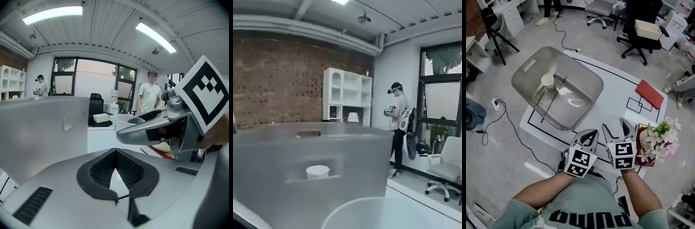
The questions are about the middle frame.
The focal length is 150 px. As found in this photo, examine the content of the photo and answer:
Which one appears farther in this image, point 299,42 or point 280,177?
point 299,42

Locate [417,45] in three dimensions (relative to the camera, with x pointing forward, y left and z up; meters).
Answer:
(2.841, -1.324, 1.481)

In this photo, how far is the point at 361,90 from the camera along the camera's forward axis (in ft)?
10.405

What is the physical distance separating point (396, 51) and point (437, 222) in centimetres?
339.1

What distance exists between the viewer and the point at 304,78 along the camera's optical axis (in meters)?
2.879

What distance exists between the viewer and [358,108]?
336.2cm

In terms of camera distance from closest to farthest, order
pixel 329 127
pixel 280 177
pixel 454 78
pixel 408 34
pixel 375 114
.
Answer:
pixel 280 177 → pixel 329 127 → pixel 454 78 → pixel 408 34 → pixel 375 114

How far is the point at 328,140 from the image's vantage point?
6.79 inches

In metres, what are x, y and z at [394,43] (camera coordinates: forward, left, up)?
(3.163, -0.932, 1.587)

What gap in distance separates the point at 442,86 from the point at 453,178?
1.803 metres

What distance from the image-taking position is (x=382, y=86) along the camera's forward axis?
3.369 meters

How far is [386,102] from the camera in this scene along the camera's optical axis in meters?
3.232

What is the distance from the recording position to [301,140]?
165 mm

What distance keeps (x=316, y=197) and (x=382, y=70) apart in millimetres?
3526

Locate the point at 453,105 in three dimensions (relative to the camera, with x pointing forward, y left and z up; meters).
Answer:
(2.302, -1.866, 0.274)

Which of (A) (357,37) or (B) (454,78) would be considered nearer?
(B) (454,78)

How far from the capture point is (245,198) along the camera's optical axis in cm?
15.0

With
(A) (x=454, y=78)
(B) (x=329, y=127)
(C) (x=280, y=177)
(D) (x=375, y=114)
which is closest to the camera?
(C) (x=280, y=177)

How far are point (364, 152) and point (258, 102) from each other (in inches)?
108.70

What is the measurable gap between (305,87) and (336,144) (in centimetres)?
287.0

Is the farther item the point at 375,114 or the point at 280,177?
the point at 375,114

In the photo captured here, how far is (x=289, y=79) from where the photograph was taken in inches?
108.14

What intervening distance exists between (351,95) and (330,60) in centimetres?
81.1
